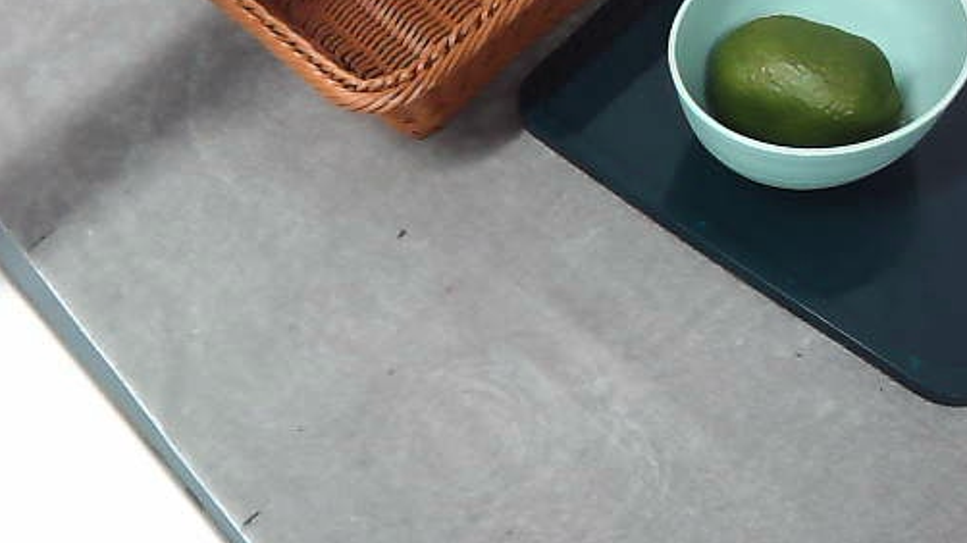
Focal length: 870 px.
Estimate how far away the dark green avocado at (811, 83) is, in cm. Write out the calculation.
Actual size ~ 8.1 cm
Edge pixels: (705, 70), (900, 95)
Size in pixels = sqrt((900 - 705)**2 + (95 - 70)**2) = 197 px
Depth = focal length * actual size / size in pixels = 870 * 8.1 / 197 = 35.8 cm
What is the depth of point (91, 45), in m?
0.55
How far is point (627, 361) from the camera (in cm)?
38.3
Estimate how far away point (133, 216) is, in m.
0.48
